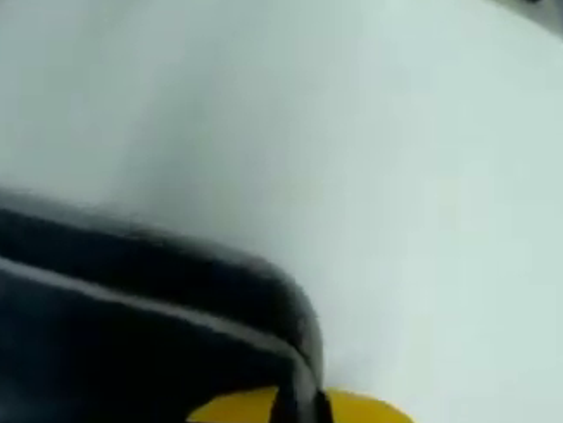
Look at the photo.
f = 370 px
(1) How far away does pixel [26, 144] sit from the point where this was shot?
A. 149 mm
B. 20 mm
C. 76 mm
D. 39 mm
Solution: A
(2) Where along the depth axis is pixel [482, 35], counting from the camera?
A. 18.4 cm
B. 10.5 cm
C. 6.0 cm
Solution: A
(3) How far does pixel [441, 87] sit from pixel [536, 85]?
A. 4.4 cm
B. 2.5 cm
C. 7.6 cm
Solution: C
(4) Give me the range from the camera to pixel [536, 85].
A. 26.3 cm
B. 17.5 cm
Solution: B
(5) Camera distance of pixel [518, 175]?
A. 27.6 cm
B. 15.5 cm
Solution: B
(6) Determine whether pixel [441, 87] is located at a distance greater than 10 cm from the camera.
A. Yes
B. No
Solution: A
